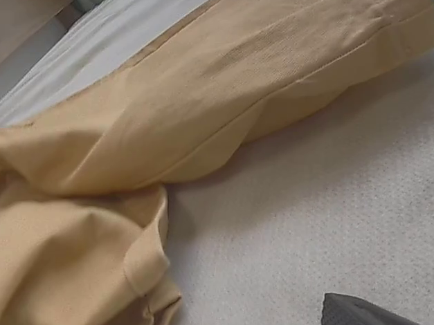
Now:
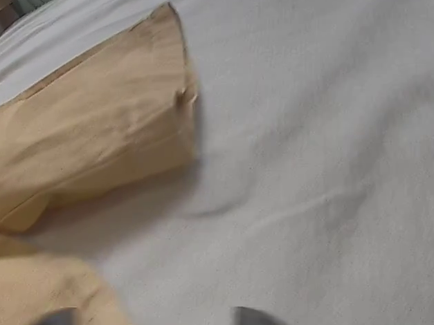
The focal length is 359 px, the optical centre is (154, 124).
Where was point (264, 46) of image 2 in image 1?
out of view
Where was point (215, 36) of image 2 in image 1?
out of view
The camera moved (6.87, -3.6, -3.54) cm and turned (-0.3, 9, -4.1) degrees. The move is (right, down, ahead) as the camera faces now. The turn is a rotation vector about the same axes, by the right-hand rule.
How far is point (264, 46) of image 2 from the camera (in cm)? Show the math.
In image 1: out of view, so can't triangulate
Estimated depth ≈ 21.2 cm
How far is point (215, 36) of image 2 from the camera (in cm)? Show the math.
In image 1: out of view, so can't triangulate
Estimated depth ≈ 26.4 cm
